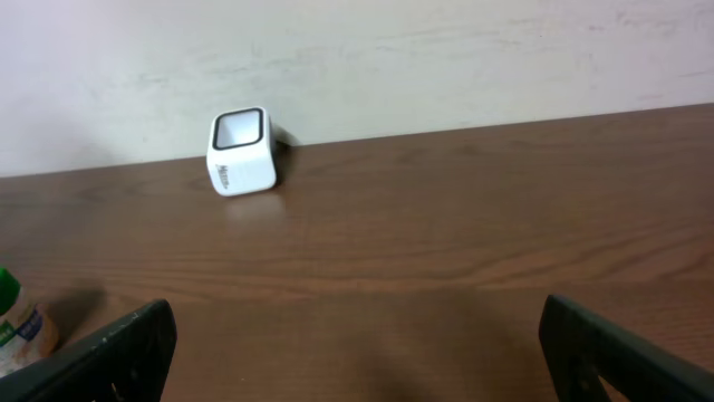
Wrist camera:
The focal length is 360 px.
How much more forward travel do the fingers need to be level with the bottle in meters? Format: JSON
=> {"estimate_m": 0.159}
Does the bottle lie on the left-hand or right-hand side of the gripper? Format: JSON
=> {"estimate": "left"}
